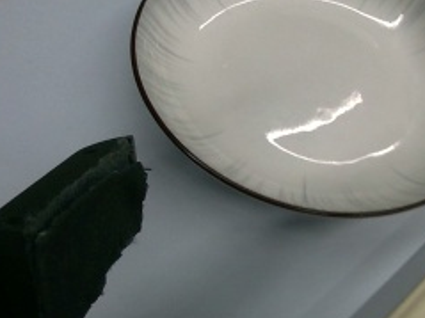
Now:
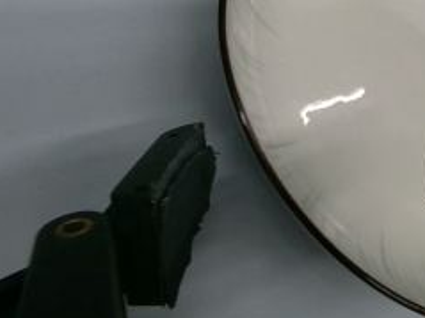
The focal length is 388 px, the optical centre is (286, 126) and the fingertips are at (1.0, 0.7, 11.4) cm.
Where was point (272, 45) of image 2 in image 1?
[188, 69]
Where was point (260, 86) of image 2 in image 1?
[178, 100]
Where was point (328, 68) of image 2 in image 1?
[242, 72]
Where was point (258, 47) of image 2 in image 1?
[173, 73]
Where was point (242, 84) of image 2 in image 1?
[160, 101]
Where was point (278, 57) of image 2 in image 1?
[194, 76]
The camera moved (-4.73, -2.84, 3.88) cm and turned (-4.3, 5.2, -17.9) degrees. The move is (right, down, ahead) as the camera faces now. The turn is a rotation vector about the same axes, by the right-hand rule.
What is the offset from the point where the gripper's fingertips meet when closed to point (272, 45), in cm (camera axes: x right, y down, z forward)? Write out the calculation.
Same point in image 1: (188, 69)
Lens distortion: small
Without the rotation = (188, 69) rotated by (4.3, -5.2, 17.9) degrees = (176, 3)
Parallax in x = 176 - 272 = -96 px
Pixels from centre = 176 - 286 = -110 px
Depth = (focal length × move right - pixels from centre × move ahead) / parallax = (388 × (-4.73) - (-110) × 3.88) / (-96) = (-1835.24 - (-426.8)) / (-96) = -1408.44 / (-96) = 14.7 cm
Right of the camera = (x - centre x) × depth / focal length = (272 - 286) × 14.7 / 388 = -0.5 cm
Down from the camera = (y - centre y) × depth / focal length = (45 - 126) × 14.7 / 388 = -3.1 cm
From the fingertips = (right, down, depth) - fingertips = (-0.5, -3.1, 14.7) - (1.0, 0.7, 11.4) = (-1.5, -3.8, 3.3) cm
Between the fingers? no
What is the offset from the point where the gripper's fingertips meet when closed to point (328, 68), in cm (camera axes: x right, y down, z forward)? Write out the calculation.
Same point in image 1: (242, 72)
Lens distortion: small
Without the rotation = (242, 72) rotated by (4.3, -5.2, 17.9) degrees = (229, 25)
Parallax in x = 229 - 328 = -99 px
Pixels from centre = 229 - 286 = -57 px
Depth = (focal length × move right - pixels from centre × move ahead) / parallax = (388 × (-4.73) - (-57) × 3.88) / (-99) = (-1835.24 - (-221.16)) / (-99) = -1614.08 / (-99) = 16.3 cm
Right of the camera = (x - centre x) × depth / focal length = (328 - 286) × 16.3 / 388 = 1.8 cm
Down from the camera = (y - centre y) × depth / focal length = (68 - 126) × 16.3 / 388 = -2.4 cm
From the fingertips = (right, down, depth) - fingertips = (1.8, -2.4, 16.3) - (1.0, 0.7, 11.4) = (0.8, -3.1, 4.9) cm
Between the fingers? no
